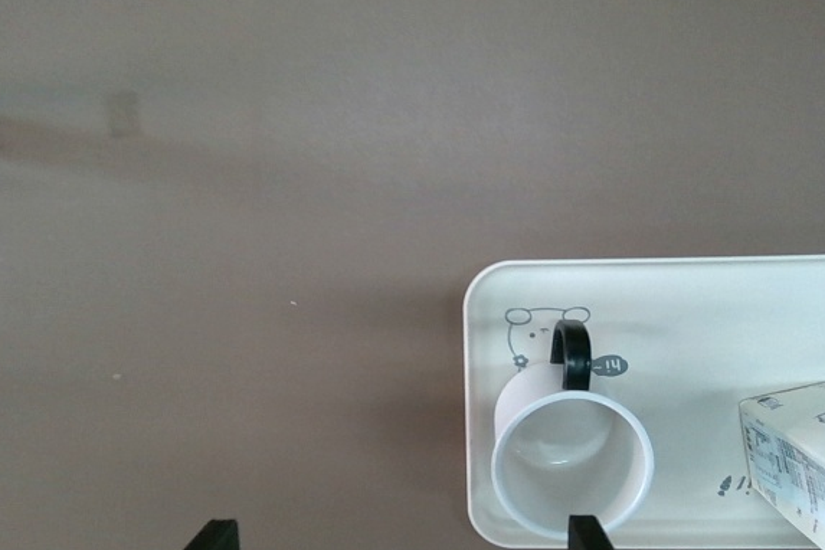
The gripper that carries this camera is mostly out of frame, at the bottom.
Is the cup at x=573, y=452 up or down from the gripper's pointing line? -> Down.
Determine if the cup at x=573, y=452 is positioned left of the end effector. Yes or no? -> No.
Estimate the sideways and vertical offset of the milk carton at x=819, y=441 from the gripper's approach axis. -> Right: 9.0 inches / down: 0.9 inches.
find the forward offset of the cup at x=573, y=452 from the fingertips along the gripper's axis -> Around 9.7 inches.
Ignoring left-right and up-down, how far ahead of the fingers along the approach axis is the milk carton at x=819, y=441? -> Around 6.1 inches.
